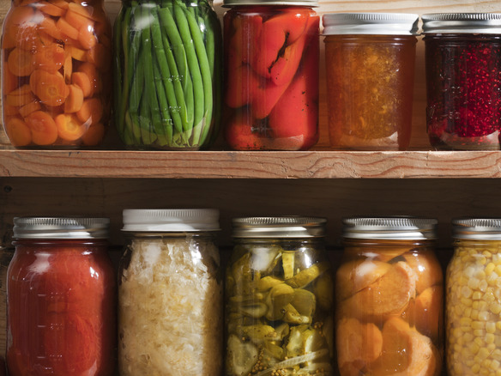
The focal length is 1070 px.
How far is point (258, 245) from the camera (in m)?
0.82
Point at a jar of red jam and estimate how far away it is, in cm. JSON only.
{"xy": [469, 80], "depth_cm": 80.0}
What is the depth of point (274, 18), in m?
0.80
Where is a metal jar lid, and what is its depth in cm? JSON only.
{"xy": [470, 23], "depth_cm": 79.6}
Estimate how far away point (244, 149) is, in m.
0.81
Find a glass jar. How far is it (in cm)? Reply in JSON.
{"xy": [369, 78], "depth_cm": 80.2}
